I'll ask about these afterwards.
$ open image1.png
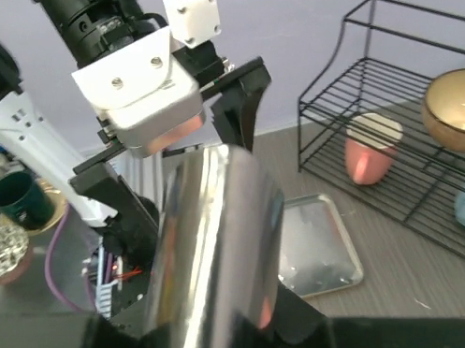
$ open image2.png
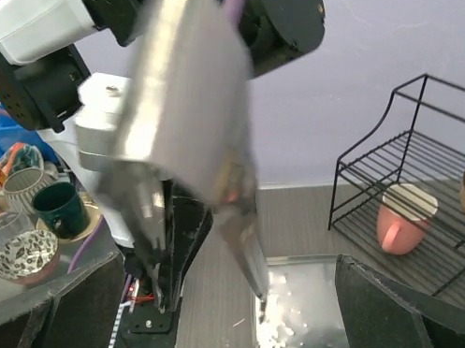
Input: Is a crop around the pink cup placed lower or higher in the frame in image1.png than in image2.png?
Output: higher
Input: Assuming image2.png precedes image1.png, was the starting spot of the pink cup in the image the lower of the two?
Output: yes
